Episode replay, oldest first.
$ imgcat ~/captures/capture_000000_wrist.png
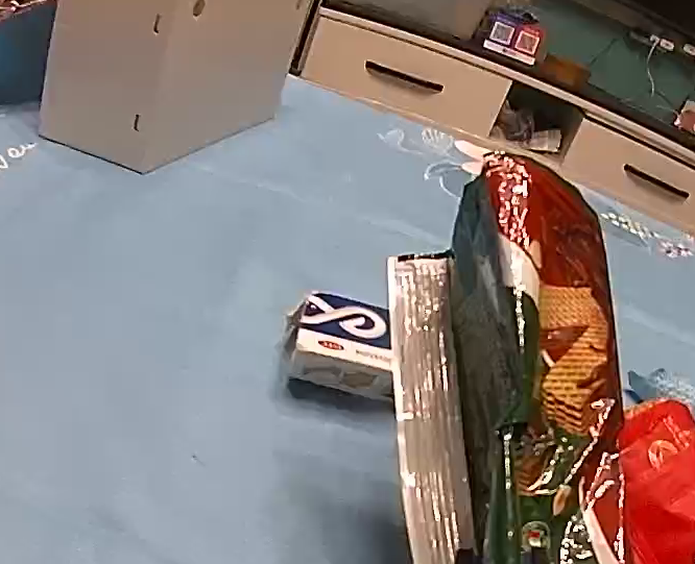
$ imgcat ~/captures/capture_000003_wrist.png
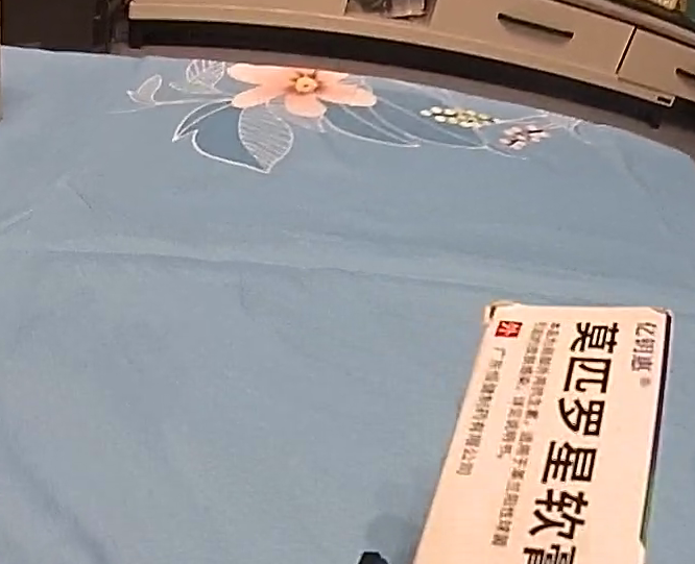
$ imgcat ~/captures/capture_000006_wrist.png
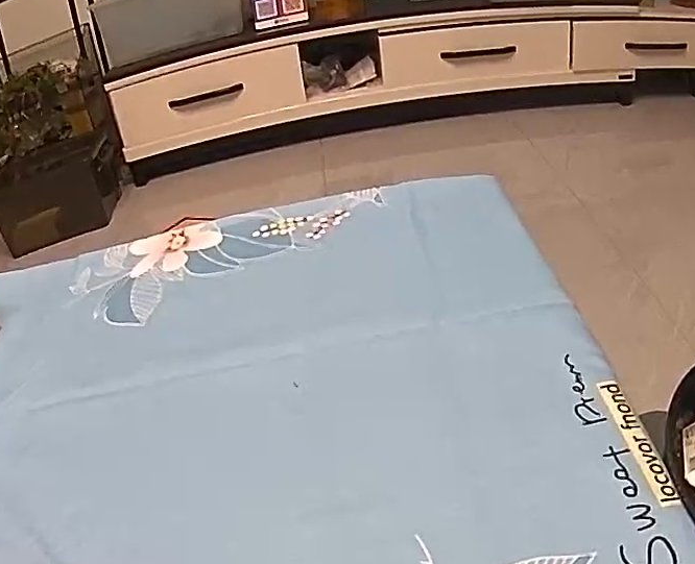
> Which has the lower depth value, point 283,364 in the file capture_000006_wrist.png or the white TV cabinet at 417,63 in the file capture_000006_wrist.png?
point 283,364 in the file capture_000006_wrist.png
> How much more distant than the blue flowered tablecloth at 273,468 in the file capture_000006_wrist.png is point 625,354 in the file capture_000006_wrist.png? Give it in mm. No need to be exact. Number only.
623
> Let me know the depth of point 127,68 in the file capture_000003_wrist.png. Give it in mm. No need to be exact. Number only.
465
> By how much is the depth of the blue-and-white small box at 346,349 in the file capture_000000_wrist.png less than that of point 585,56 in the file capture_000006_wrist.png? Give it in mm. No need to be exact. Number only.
1689
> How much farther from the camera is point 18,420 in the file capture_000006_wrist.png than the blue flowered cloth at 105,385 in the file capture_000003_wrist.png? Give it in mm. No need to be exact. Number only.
274
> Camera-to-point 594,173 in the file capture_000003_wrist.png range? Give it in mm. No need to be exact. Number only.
441
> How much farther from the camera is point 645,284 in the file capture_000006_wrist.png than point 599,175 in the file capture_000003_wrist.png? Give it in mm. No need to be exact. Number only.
736
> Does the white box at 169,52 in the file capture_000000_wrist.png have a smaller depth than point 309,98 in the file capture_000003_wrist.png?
yes
